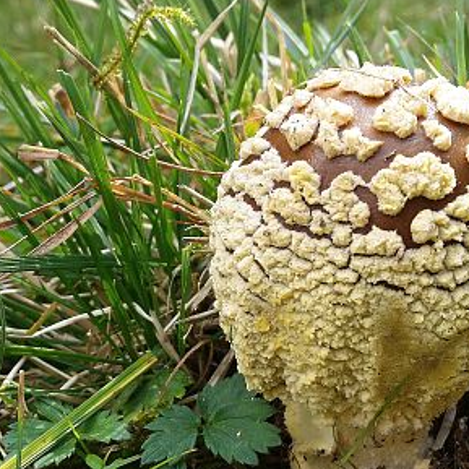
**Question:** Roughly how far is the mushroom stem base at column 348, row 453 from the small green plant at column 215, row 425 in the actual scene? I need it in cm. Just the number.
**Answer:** 2.8

